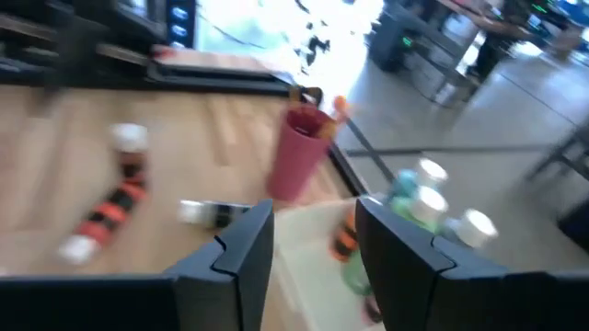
If the gripper moves left in the camera's view, relative to the white cap at (78, 248) is it heading toward it or away from it?
Answer:
toward it
If a hand at the photo's centre reaches for the white cap at (78, 248), does it go right or left?
Answer:
left
